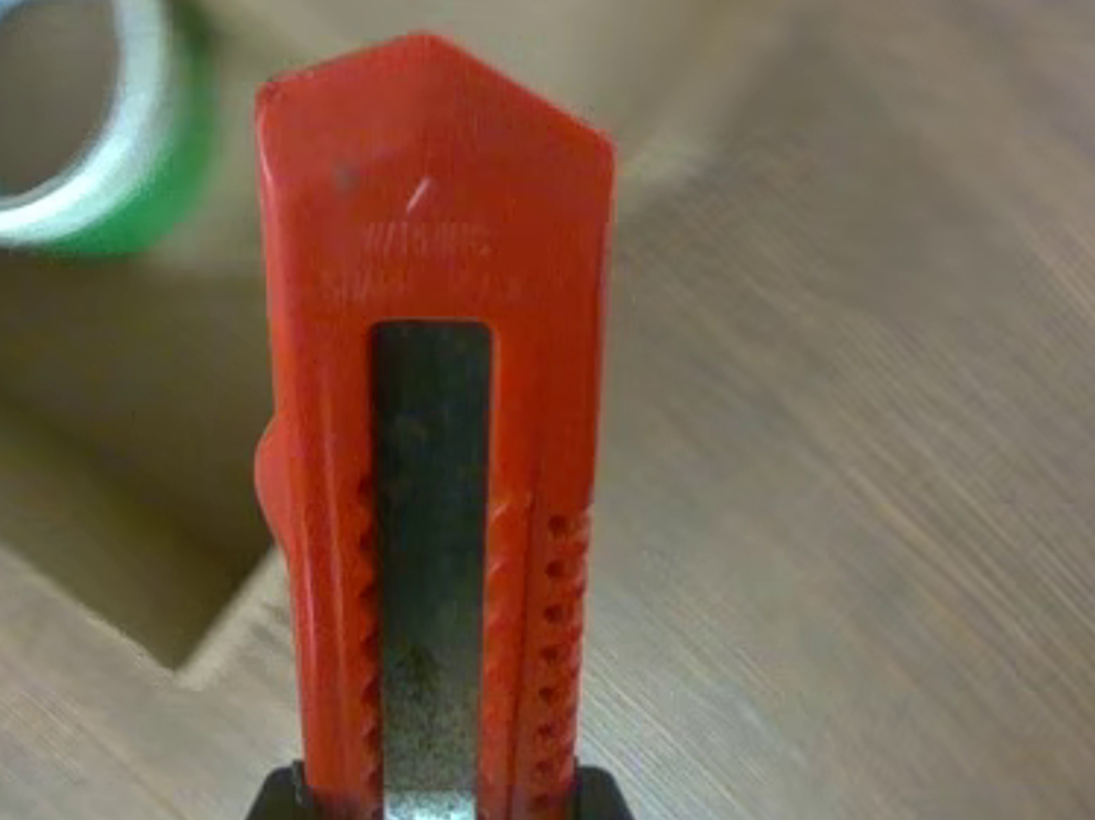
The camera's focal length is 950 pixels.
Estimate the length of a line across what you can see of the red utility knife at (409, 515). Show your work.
Physical span ≈ 2.5 cm
Opposite edges: (270, 515), (587, 515)
Apparent span = 587 − 270 = 317 px
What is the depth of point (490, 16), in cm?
30.7
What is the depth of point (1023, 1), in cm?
31.2
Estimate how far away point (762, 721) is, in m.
0.335
